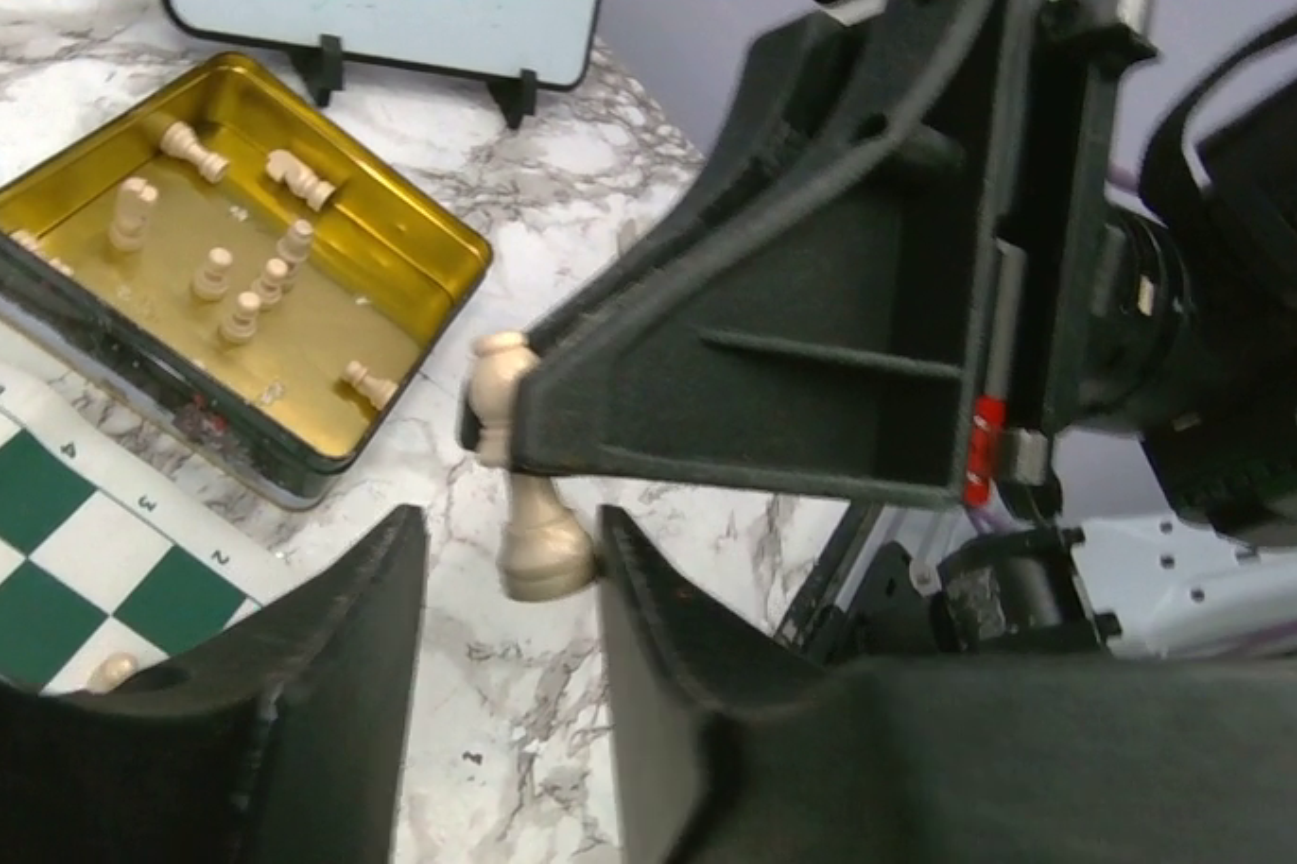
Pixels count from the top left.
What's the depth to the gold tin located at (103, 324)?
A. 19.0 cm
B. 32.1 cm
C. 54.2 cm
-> B
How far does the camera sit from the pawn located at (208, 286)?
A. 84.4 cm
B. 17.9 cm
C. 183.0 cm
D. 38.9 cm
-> D
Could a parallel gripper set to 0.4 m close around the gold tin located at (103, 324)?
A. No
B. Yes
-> B
